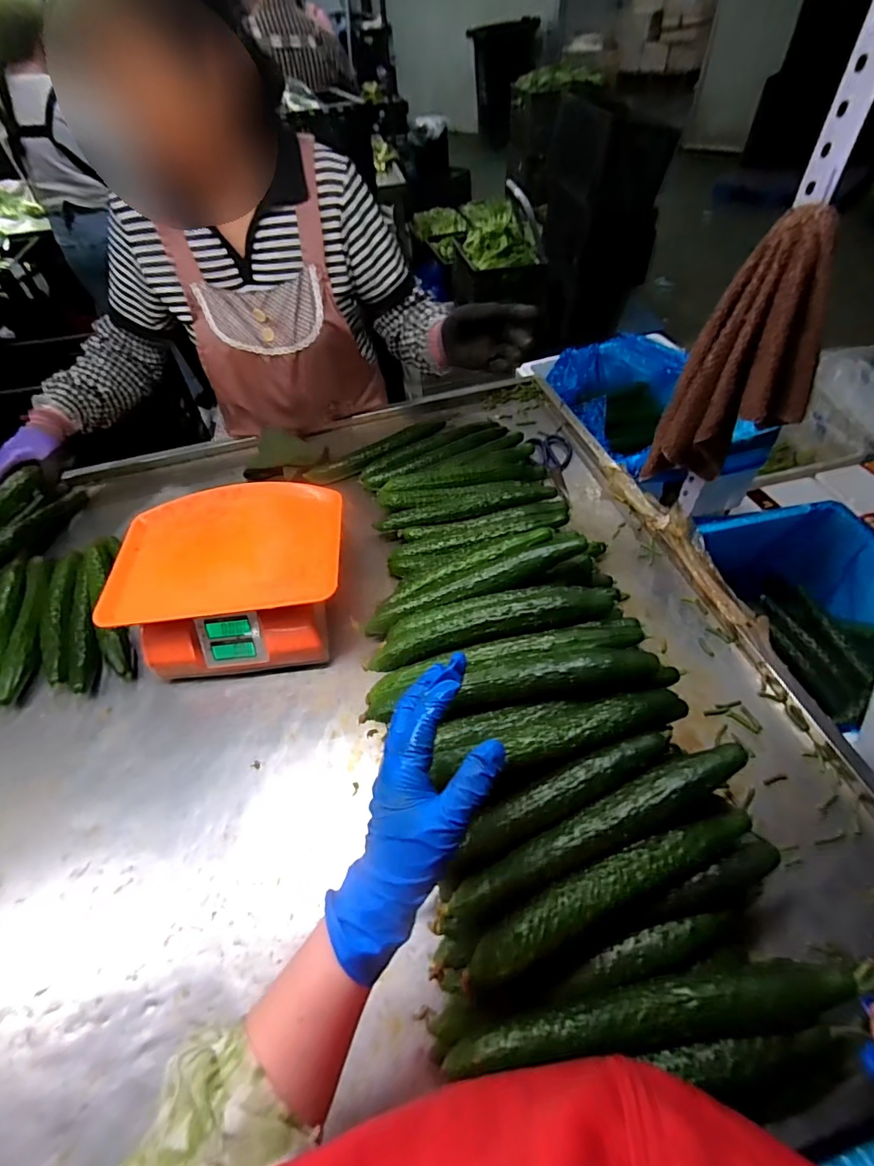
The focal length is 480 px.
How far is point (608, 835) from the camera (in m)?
0.385
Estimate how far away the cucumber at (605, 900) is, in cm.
38.0
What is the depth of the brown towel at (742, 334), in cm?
51.3
